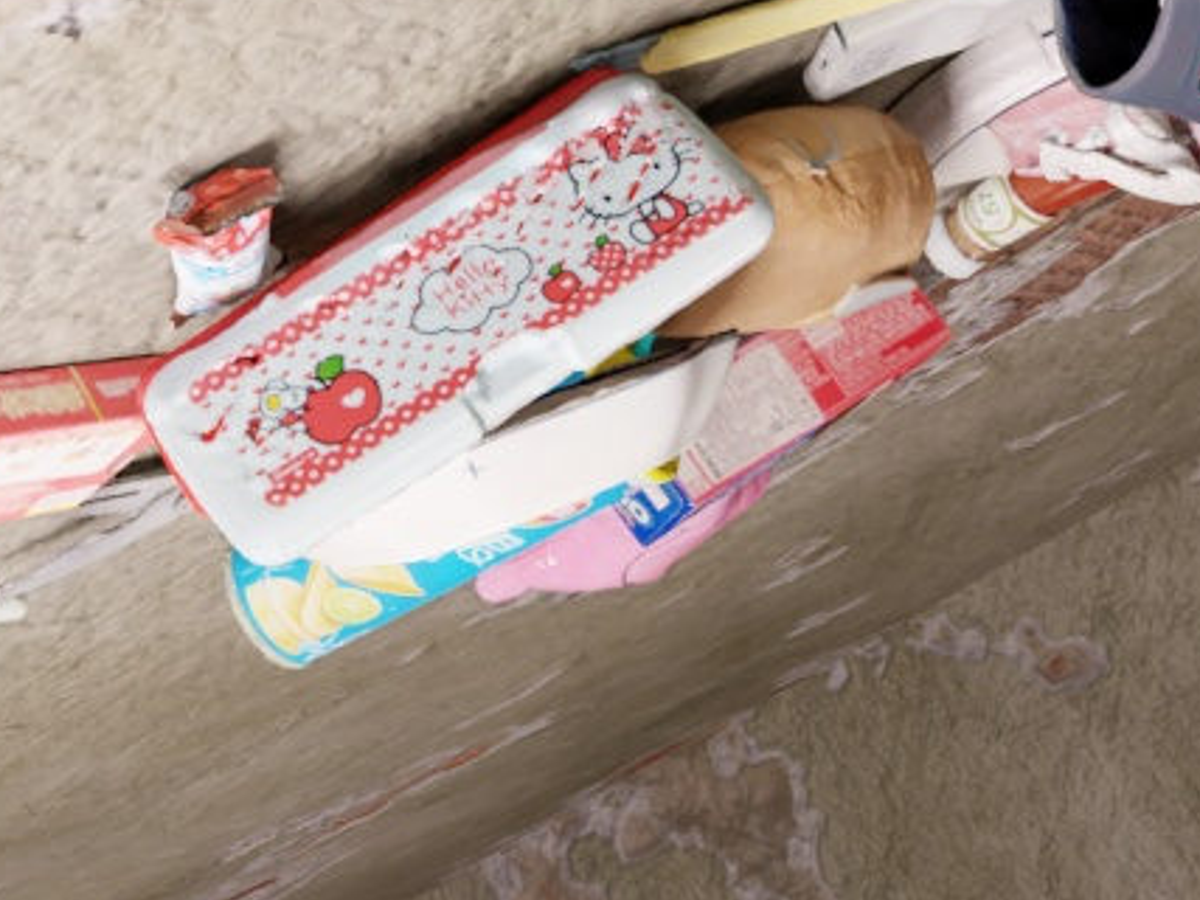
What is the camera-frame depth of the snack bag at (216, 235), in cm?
81.6
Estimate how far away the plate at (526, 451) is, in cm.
94.7
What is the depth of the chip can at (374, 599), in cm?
117.5
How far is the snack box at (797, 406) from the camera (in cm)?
127.0
